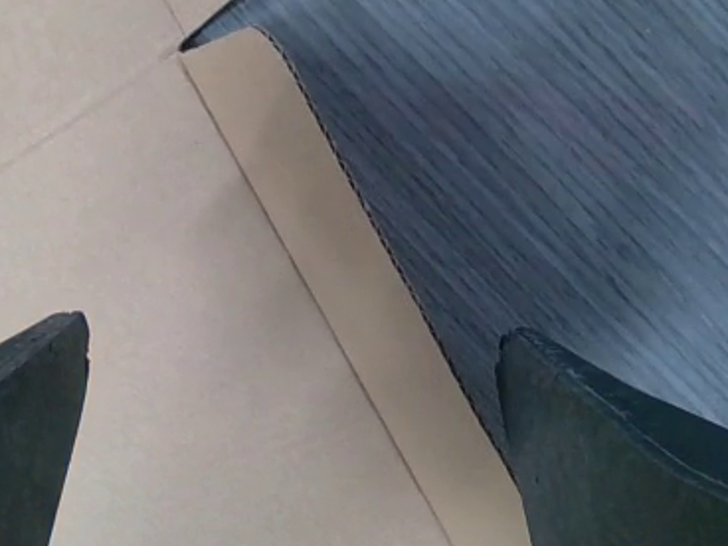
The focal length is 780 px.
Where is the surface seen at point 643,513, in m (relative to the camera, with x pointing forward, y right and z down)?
(0.089, 0.031, 0.027)

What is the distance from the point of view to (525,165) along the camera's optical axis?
0.591 feet

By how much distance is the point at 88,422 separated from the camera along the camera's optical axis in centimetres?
22.6

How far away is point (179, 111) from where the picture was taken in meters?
0.19

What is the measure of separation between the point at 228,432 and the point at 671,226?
0.413 ft

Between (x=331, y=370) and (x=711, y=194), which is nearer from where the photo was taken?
(x=711, y=194)

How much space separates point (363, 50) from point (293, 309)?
0.07 meters

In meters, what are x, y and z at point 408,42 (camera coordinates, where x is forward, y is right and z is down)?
(0.177, 0.010, -0.053)

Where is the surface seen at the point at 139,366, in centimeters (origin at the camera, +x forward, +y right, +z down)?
(21.7, -6.4, 2.7)

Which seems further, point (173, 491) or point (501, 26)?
point (173, 491)

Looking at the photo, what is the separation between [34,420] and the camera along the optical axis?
4.61 inches

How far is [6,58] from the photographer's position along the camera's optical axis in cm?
19.8

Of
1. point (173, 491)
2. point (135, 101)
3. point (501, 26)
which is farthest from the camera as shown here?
point (173, 491)

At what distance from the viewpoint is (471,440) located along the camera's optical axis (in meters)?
0.20

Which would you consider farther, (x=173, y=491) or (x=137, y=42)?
(x=173, y=491)

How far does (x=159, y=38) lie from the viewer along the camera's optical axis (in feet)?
0.62

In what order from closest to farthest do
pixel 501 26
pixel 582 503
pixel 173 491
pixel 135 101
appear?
1. pixel 582 503
2. pixel 501 26
3. pixel 135 101
4. pixel 173 491

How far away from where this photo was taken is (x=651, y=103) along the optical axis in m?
0.17

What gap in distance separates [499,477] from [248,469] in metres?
0.07

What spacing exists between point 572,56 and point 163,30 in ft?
0.32

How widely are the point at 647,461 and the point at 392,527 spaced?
13.8 cm

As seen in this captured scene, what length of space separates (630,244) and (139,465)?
149 mm

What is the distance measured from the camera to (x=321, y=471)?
0.21 metres
